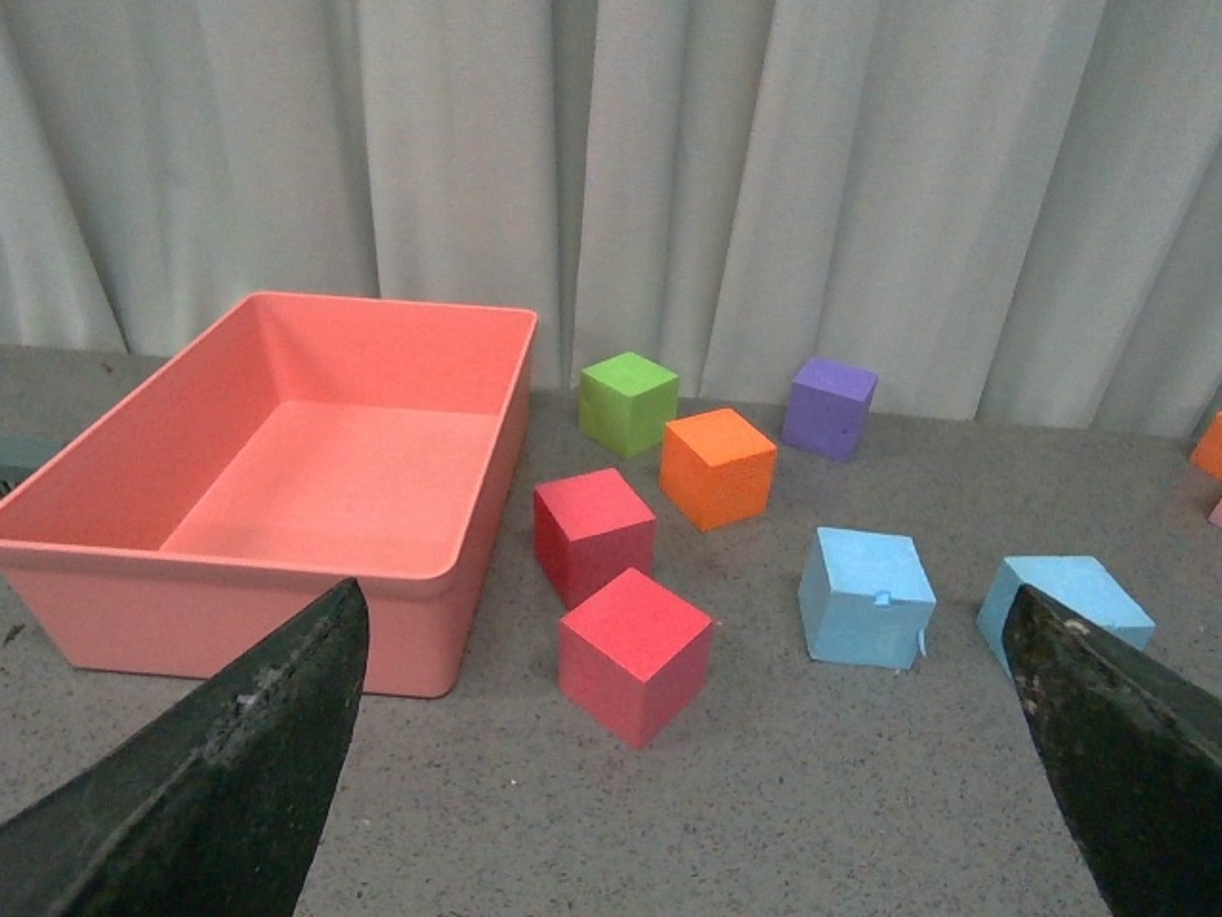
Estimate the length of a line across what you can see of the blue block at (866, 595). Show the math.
True size ≈ 7.9 cm
Opposite edges: (859, 663), (874, 534)
Size in the image = √((874 − 859)² + (663 − 534)²) = 130 px
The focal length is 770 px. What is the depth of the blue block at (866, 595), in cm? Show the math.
Distance from the camera = focal length × true size ÷ size in the image = 770 × 7.9 ÷ 130 = 46.8 cm
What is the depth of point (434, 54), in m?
0.59
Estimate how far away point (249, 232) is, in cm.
65.9
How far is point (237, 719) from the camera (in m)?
0.07
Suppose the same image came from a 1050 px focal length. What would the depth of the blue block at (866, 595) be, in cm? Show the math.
Distance from the camera = focal length × true size ÷ size in the image = 1050 × 7.9 ÷ 130 = 63.8 cm
